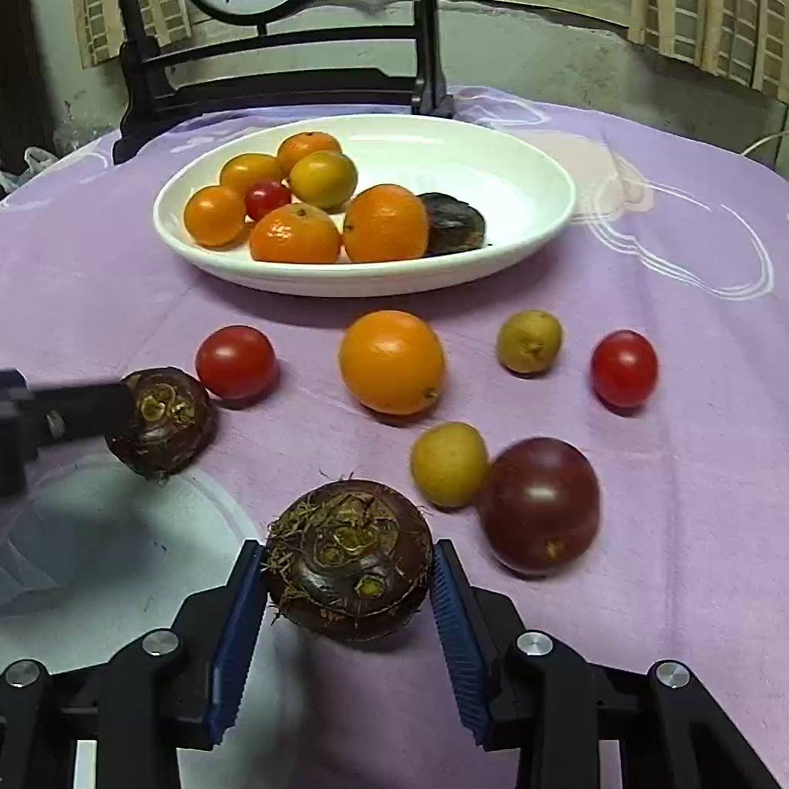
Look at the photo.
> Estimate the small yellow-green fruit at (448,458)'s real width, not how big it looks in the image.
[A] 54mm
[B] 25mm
[B] 25mm
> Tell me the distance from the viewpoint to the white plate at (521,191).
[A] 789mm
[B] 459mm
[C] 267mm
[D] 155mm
[C] 267mm
